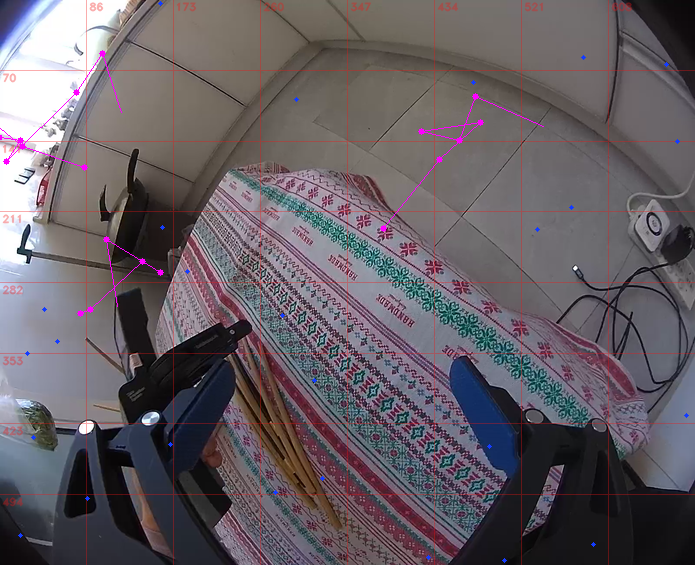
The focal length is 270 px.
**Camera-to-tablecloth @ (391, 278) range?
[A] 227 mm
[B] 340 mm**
[A] 227 mm

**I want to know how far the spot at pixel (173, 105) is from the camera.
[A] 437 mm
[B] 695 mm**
[B] 695 mm

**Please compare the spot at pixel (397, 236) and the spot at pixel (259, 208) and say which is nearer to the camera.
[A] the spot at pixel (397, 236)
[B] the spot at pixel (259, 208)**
[A] the spot at pixel (397, 236)

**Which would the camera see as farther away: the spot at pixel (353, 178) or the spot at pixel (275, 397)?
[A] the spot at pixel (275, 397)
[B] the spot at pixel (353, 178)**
[B] the spot at pixel (353, 178)

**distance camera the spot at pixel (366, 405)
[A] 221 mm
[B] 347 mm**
[A] 221 mm

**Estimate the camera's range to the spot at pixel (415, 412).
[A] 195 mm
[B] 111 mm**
[A] 195 mm

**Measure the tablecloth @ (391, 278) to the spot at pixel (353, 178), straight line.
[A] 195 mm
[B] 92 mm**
[A] 195 mm

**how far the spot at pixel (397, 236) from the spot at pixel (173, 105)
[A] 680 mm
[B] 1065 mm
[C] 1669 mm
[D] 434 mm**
[B] 1065 mm

